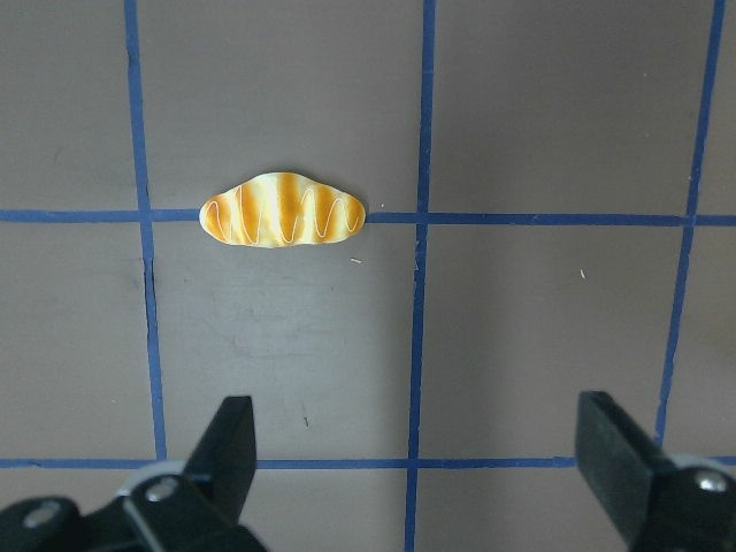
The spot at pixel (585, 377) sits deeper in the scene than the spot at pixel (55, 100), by 6.8 cm.
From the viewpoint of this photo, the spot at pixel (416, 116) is 45.0 cm away.
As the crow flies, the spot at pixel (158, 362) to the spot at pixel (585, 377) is 39.6 cm.
